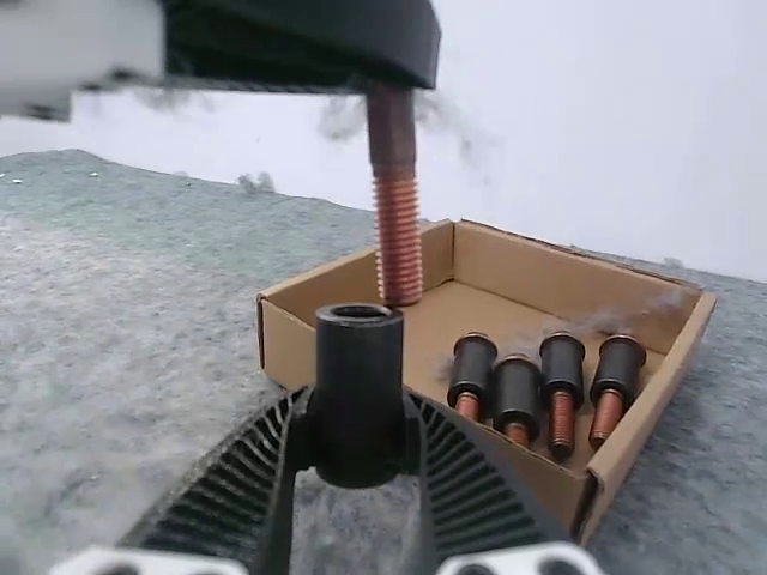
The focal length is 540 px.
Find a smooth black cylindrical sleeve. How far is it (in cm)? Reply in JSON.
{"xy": [357, 381], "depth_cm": 10.8}
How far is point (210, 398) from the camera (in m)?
0.240
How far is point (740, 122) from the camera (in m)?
0.337
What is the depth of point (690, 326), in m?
0.230
